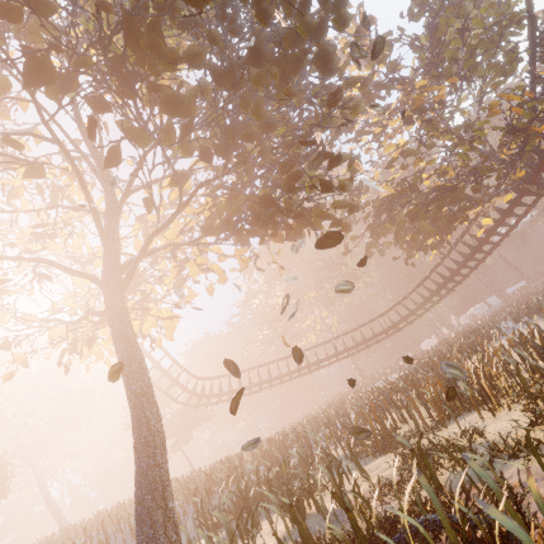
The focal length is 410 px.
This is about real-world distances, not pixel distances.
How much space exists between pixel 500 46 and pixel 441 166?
21.7 feet

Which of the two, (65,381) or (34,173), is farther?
(65,381)

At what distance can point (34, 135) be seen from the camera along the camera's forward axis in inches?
250

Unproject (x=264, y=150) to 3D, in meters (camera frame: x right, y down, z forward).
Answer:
(-0.16, -2.13, 7.47)

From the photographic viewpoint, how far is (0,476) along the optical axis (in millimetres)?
28126

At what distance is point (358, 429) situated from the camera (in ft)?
21.7

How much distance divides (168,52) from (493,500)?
6822mm

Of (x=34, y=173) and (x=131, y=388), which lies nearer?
(x=131, y=388)

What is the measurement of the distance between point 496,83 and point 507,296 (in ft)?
197

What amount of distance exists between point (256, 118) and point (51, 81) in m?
2.86

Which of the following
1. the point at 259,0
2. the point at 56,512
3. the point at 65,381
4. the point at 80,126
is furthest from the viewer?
the point at 65,381

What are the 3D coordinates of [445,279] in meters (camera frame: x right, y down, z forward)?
(12.56, 0.70, 30.17)

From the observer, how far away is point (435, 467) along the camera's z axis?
7255 millimetres

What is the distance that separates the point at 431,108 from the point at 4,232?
59.2ft

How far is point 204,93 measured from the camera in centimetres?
660

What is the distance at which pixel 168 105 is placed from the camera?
19.2ft

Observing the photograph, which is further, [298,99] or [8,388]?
[8,388]

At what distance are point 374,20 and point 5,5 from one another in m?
18.5

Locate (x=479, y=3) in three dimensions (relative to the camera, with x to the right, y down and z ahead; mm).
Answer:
(10339, -13325, 22098)

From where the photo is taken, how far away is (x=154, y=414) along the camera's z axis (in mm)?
5941

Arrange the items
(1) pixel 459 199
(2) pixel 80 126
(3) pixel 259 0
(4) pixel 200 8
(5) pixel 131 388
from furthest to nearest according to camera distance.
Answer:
1. (1) pixel 459 199
2. (2) pixel 80 126
3. (5) pixel 131 388
4. (3) pixel 259 0
5. (4) pixel 200 8

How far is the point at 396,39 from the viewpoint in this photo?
20.0 meters

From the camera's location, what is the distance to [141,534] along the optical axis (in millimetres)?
5003
